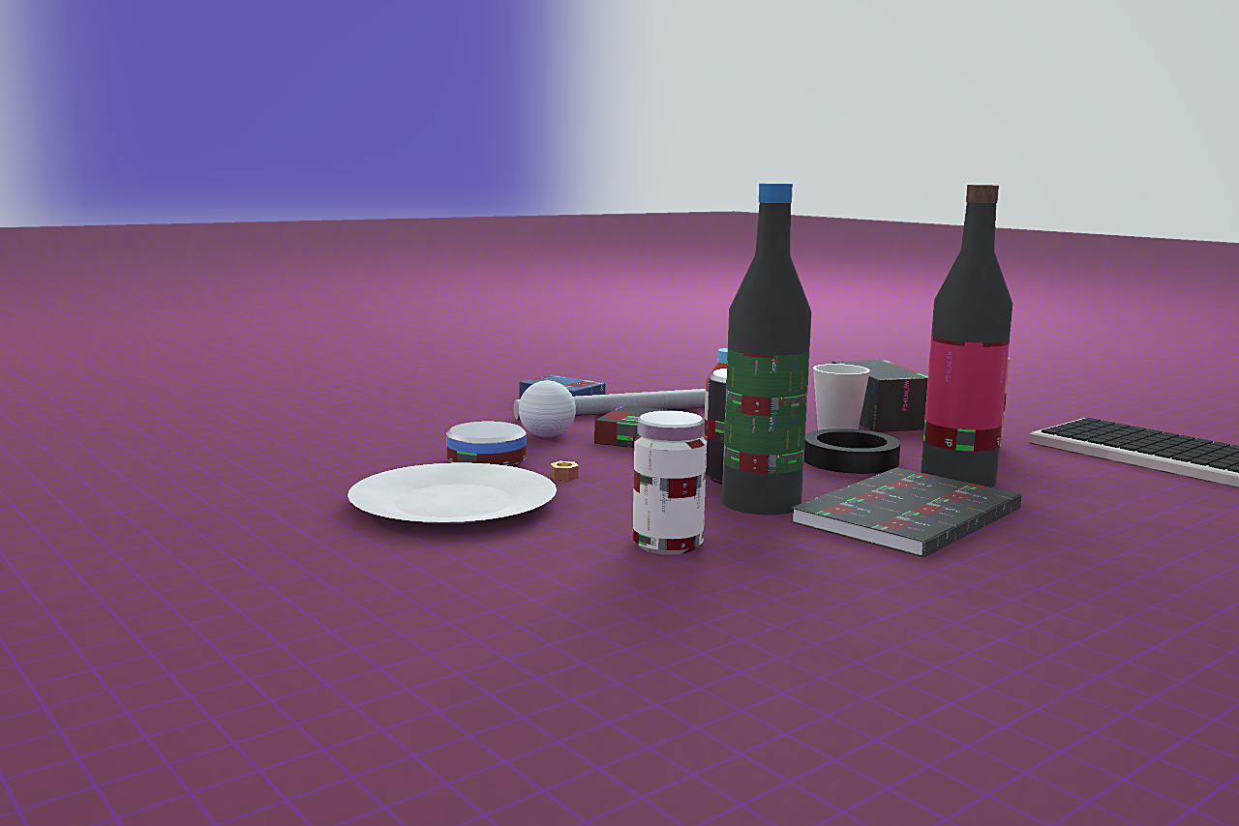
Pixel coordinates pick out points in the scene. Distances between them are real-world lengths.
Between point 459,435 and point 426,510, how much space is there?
163 mm

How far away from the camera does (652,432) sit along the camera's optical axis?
914mm

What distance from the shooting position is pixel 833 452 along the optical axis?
119.2 cm

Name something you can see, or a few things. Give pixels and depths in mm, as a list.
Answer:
- can (486,443): 1169 mm

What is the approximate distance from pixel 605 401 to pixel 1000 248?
3469mm

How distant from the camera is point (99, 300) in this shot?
2.480 meters

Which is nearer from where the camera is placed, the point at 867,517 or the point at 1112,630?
the point at 1112,630

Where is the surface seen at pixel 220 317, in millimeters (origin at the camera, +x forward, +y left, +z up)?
(2246, 796, 190)

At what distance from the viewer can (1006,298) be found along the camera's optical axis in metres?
1.107

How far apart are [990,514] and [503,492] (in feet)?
1.491

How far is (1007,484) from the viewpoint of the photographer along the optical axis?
1160 mm

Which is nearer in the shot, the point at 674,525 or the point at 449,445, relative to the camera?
the point at 674,525

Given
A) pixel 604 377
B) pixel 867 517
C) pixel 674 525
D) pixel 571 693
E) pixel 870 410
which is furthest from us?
pixel 604 377

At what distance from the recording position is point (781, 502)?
3.430 ft

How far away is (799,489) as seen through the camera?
1.058 metres

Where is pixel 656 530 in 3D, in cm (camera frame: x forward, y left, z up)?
(92.7, -3.1, -9.7)

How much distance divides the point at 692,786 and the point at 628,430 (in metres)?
0.712

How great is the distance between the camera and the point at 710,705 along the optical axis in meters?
0.678
